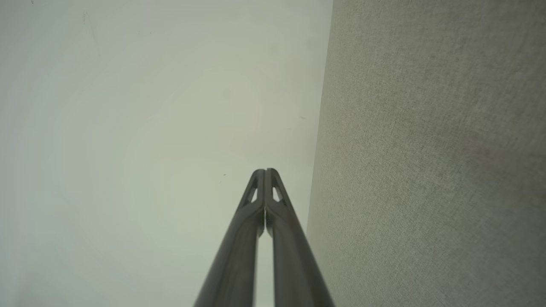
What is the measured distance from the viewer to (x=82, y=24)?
1.185ft
